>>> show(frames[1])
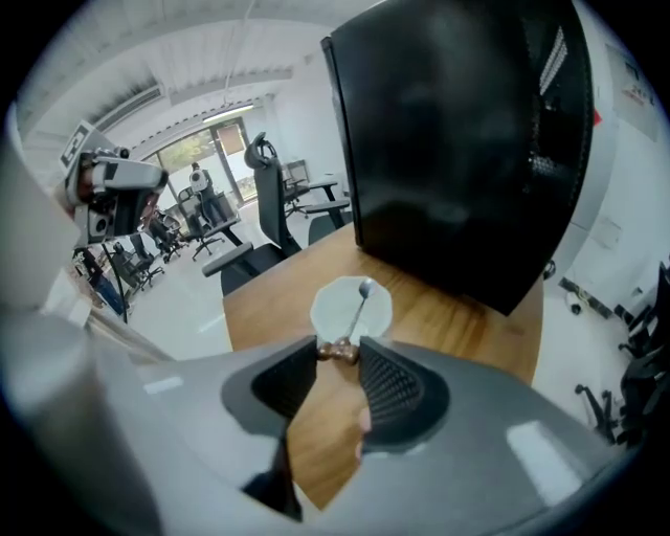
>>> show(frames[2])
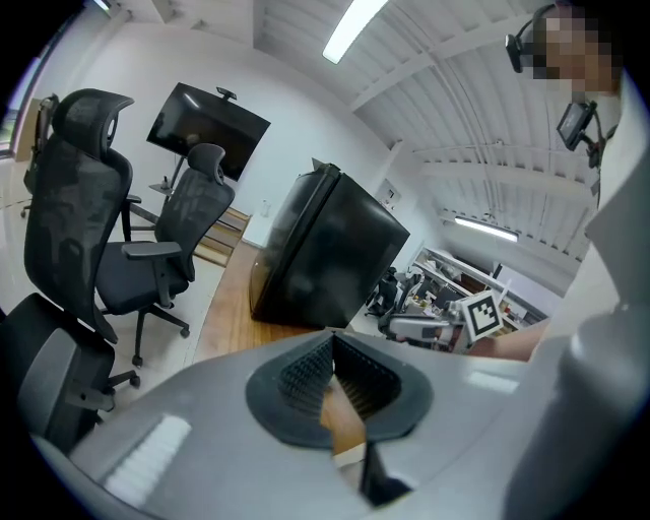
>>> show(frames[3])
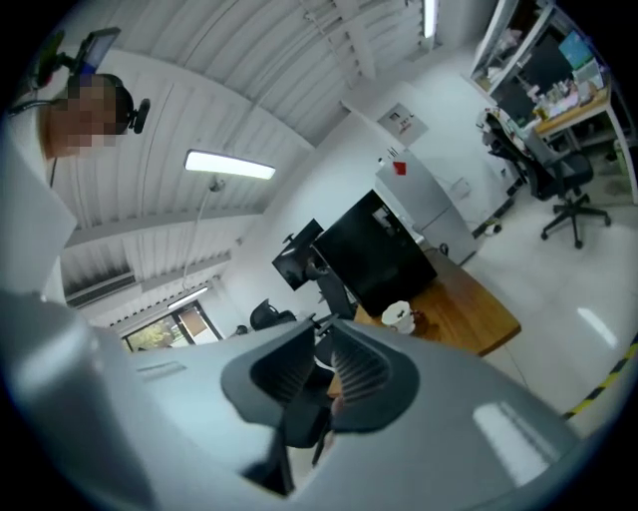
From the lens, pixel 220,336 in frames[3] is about 3.91 m away.
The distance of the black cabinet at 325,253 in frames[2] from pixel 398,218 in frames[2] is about 2.48 m.
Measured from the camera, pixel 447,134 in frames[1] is 0.14 m away.
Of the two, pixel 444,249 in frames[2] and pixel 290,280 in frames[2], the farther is pixel 444,249 in frames[2].
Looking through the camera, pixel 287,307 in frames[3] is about 3.28 m away.
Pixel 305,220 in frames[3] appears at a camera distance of 2.64 m.
